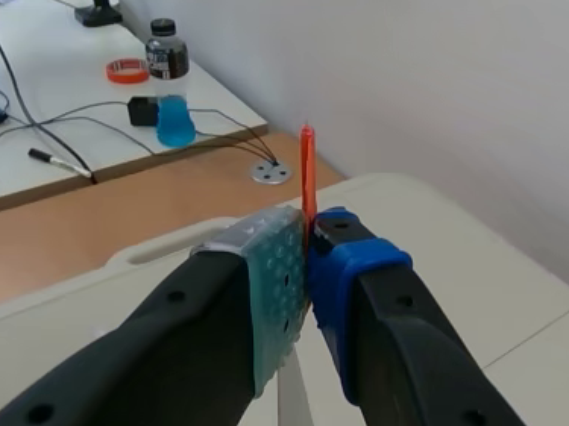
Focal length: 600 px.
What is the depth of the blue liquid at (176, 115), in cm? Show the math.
Actual span ≈ 9.4 cm
Endpoints: (176, 96), (176, 147)
Span in the image = 147 - 96 = 51 px
Depth = focal length * actual span / span in the image = 600 * 9.4 / 51 = 110.6 cm
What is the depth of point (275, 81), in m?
1.162
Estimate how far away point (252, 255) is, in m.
0.104
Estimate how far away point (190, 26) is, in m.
1.381
